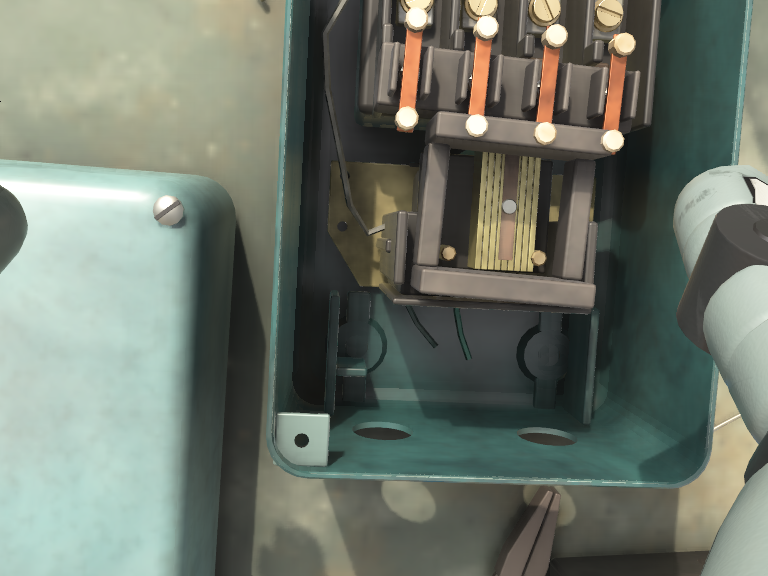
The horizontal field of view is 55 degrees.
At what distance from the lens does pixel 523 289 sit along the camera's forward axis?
18.9cm

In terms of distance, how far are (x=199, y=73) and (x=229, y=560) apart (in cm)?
17.0

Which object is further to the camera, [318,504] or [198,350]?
[318,504]

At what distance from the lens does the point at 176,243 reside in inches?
8.14

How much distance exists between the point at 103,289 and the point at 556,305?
0.407ft

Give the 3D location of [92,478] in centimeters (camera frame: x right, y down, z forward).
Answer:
(-8.3, 5.4, 21.0)

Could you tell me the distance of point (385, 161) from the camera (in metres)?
0.253

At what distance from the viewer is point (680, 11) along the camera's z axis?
0.221m

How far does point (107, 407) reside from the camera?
209 mm

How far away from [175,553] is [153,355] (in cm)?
5.9

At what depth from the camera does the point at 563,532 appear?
27.1 cm

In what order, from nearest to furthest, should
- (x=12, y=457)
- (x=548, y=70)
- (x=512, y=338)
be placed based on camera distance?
(x=548, y=70) < (x=12, y=457) < (x=512, y=338)

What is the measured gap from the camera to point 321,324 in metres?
0.256

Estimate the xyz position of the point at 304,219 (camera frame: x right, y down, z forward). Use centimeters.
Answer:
(-2.7, -2.3, 25.0)

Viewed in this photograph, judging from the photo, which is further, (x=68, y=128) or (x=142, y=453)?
(x=68, y=128)

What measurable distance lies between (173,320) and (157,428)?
0.103ft

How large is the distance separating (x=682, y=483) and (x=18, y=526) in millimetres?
185

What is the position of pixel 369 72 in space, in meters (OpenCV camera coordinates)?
(-0.004, -0.064, 0.220)

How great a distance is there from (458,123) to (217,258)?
0.091m

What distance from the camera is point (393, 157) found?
0.830 feet

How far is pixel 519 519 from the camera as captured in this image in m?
0.267

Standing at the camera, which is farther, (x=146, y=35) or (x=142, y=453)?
(x=146, y=35)

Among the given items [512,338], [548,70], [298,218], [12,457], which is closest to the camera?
[548,70]
